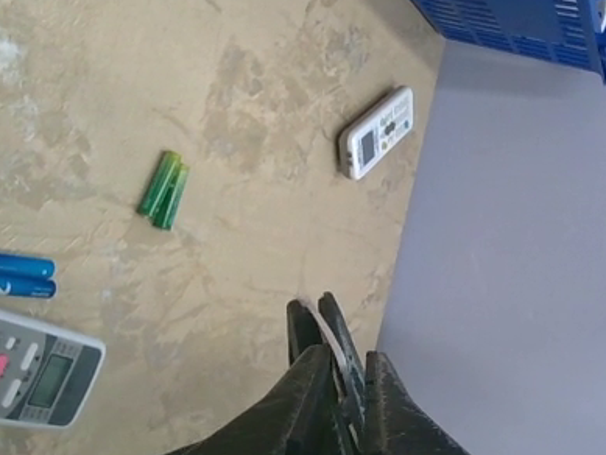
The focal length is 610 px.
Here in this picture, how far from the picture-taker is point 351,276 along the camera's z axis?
65.9cm

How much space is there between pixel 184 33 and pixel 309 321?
0.857 feet

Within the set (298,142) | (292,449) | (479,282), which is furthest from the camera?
(479,282)

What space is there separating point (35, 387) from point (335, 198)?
1.089 feet

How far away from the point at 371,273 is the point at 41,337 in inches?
17.03

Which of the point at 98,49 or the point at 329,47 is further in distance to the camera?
the point at 329,47

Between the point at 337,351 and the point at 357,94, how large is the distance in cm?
46.4

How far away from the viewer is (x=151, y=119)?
376mm

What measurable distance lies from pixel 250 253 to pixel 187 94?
0.142 m

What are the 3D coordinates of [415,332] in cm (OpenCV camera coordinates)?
(14.8, 13.8, 78.1)

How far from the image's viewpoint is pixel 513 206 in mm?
731

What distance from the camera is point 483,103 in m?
0.762

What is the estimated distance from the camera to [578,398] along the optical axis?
0.671m

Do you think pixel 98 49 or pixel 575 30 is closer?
pixel 98 49

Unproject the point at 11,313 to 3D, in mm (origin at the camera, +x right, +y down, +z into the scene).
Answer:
(-139, 42, 310)

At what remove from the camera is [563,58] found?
63.0 cm

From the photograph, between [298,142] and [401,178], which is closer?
[298,142]

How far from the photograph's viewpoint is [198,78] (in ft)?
1.318

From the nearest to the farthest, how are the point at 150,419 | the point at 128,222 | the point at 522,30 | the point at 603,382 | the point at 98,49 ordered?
the point at 98,49 < the point at 128,222 < the point at 150,419 < the point at 522,30 < the point at 603,382

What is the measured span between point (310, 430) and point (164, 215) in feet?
1.037

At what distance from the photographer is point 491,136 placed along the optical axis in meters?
0.753

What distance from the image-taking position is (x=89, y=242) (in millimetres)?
356

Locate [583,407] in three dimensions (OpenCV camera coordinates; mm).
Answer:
(329, 211, 668)
